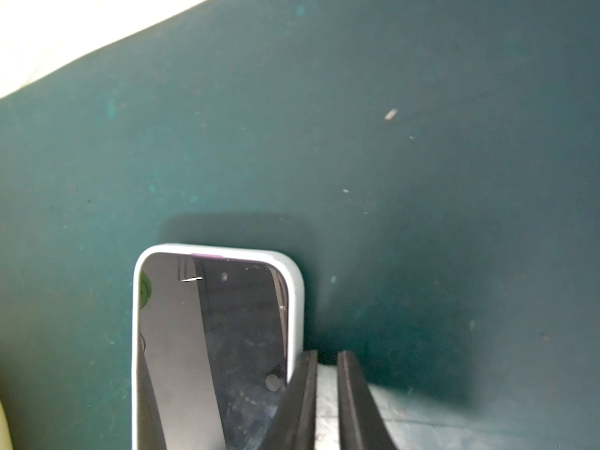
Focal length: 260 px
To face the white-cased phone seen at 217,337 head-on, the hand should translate 43 millimetres left and 2 millimetres up.
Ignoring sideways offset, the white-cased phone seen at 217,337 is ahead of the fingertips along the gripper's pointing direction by 11 millimetres.
